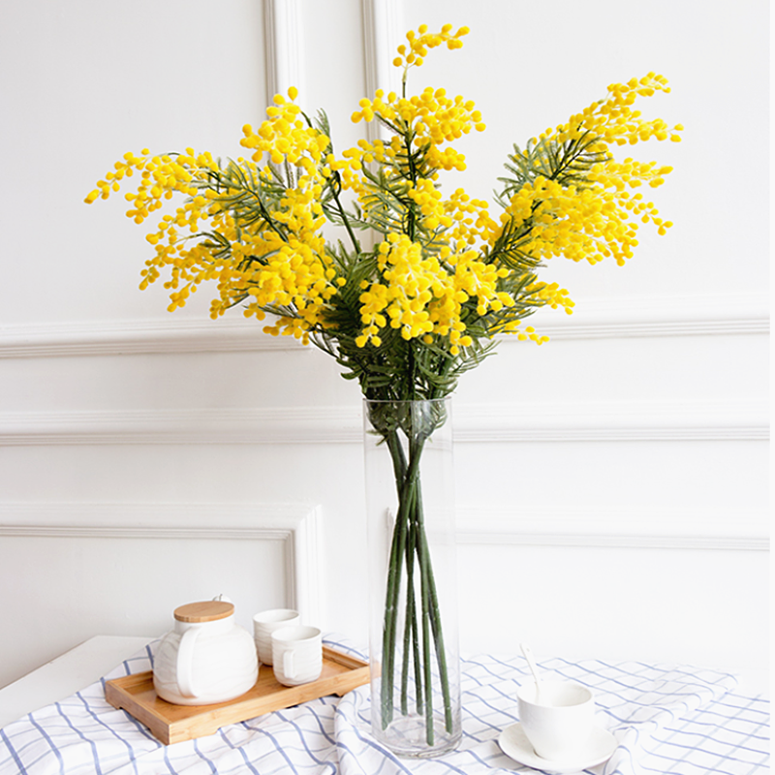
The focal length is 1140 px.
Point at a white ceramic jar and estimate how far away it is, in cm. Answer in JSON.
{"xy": [204, 657], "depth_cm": 136.4}
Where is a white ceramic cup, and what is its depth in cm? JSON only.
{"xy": [557, 718], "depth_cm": 122.3}
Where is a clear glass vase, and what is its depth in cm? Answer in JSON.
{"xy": [413, 577], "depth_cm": 129.9}
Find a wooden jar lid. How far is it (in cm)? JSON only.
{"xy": [204, 611], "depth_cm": 139.1}
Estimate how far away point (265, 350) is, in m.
1.692
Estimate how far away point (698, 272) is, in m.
1.564
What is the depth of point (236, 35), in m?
1.716
